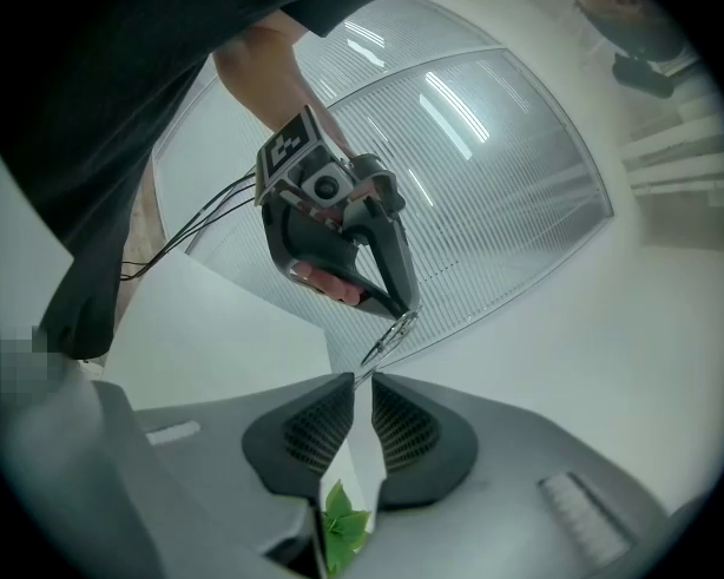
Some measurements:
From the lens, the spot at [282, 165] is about 10.5 centimeters away.
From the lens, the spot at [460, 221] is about 54.1 centimeters away.
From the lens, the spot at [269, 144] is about 11.6 centimeters away.
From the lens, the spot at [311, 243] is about 13.4 centimeters away.
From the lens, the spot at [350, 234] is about 16.8 centimeters away.
